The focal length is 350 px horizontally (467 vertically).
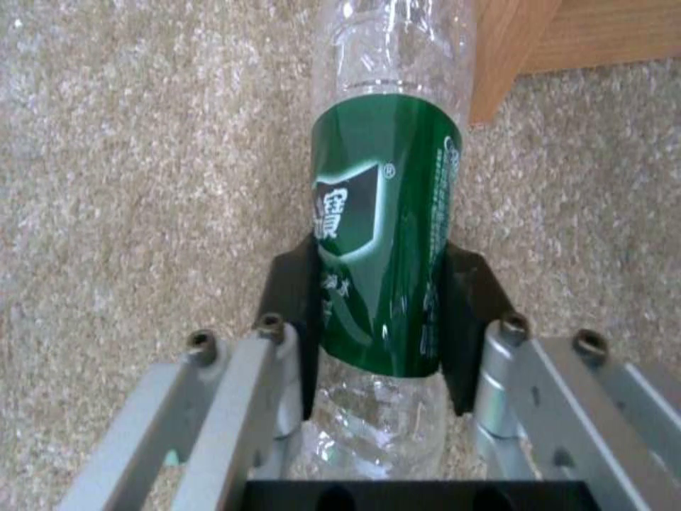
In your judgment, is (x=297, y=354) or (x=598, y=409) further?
(x=297, y=354)

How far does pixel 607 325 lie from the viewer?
0.486 feet

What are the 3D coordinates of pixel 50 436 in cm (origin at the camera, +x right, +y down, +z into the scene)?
(-14.1, 6.5, 16.6)

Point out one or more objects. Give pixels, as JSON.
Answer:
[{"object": "clear bottle", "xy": [387, 213]}]

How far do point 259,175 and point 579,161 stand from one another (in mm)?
150

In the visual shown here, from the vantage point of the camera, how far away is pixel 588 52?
5.68 inches

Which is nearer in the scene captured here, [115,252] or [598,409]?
[598,409]

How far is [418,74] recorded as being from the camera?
106 millimetres

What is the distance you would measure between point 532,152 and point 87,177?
21.8cm

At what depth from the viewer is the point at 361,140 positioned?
0.104 meters

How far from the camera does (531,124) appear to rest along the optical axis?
160mm

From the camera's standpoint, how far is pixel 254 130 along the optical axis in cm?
17.1

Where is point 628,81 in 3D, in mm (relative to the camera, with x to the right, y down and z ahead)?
(130, -60, 156)

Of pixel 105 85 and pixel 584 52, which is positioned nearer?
pixel 584 52

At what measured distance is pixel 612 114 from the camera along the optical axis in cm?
15.6

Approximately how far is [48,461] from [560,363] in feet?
0.707

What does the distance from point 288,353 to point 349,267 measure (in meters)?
0.032

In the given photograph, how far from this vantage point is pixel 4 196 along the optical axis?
17.6cm
